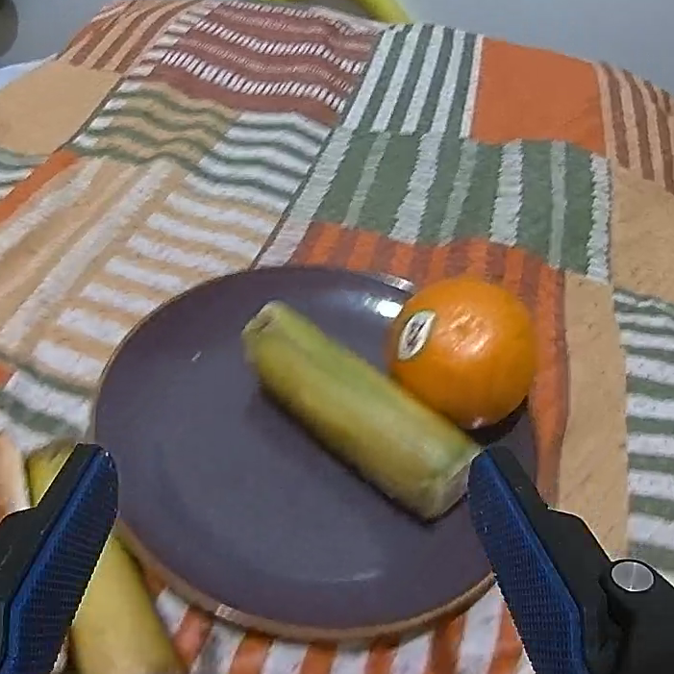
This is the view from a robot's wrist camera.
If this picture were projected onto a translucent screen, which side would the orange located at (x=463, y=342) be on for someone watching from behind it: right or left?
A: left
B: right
A: left
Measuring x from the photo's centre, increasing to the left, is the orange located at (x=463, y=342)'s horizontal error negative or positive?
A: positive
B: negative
B: negative
